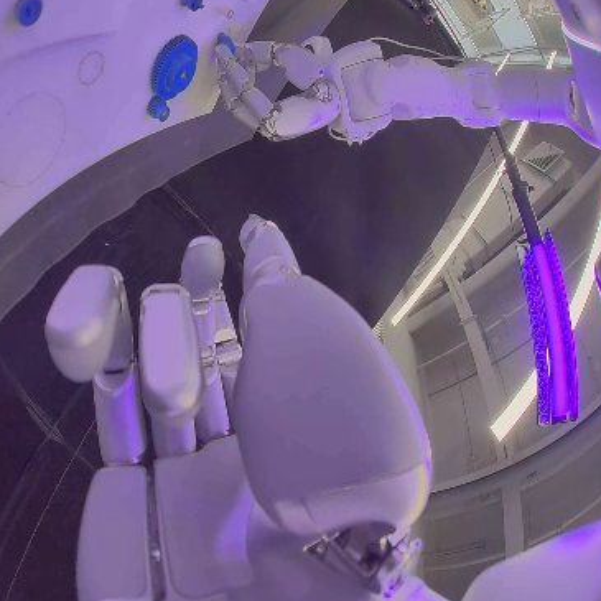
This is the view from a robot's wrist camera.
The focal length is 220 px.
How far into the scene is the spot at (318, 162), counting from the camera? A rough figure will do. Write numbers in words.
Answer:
eight hundred twenty-eight millimetres
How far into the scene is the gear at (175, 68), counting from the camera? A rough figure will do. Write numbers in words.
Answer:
one hundred fifty millimetres
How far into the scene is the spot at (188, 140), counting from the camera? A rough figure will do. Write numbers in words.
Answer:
three hundred sixteen millimetres
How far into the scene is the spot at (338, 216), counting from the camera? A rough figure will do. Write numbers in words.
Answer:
nine hundred seventy-seven millimetres
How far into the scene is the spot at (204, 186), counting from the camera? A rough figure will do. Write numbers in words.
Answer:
eight hundred fifty millimetres
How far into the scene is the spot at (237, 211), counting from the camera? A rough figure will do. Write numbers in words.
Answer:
nine hundred twenty-nine millimetres
